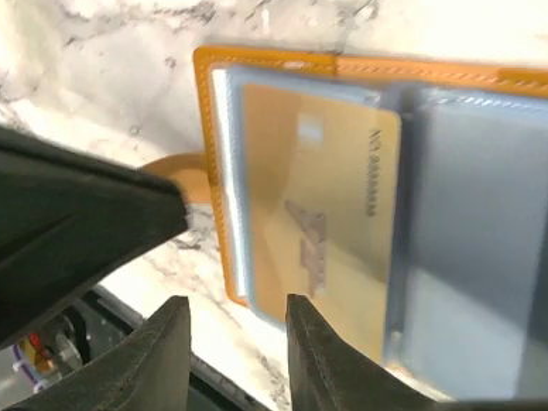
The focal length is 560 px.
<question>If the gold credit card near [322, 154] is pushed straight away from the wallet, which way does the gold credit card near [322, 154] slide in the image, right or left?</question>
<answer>Left</answer>
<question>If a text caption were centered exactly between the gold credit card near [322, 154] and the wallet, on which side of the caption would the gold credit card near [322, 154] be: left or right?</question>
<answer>Left</answer>
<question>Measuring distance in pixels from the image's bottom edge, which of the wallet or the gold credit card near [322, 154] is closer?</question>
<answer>The wallet</answer>
